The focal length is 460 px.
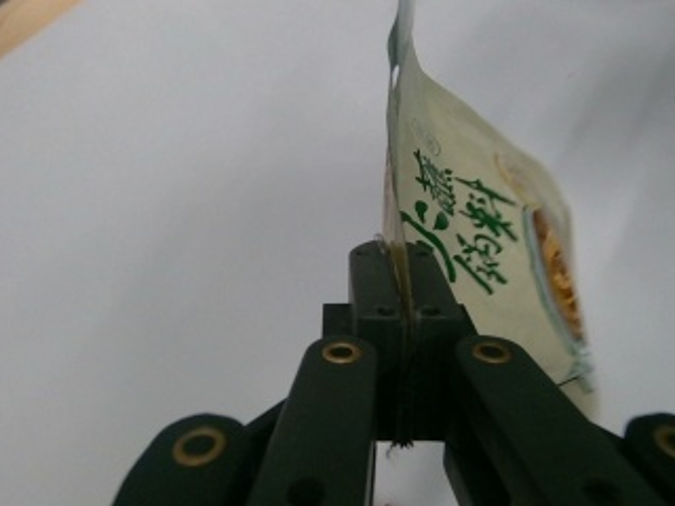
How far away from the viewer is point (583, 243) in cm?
22.7

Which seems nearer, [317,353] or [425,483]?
[317,353]

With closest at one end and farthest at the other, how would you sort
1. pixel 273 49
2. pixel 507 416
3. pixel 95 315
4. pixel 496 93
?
1. pixel 507 416
2. pixel 95 315
3. pixel 496 93
4. pixel 273 49

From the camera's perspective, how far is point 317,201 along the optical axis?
247mm

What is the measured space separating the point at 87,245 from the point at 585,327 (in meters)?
0.25

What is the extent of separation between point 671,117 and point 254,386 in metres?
0.28

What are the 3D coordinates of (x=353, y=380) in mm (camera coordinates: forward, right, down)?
(69, 2, 19)

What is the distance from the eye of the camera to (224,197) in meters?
0.25

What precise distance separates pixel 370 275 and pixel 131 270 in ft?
0.56

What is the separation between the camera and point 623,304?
0.21 meters

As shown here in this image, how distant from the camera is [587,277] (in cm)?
21.8

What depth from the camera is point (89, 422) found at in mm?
199

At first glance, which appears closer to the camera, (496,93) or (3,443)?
(3,443)

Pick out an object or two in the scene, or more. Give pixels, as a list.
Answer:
- pouch (481, 243)

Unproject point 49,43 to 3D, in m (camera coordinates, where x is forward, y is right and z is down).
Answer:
(0.320, -0.202, -0.147)

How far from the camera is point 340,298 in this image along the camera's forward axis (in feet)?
0.72

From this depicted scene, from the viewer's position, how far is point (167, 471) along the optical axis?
5.5 centimetres

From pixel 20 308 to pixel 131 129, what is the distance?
11.9cm
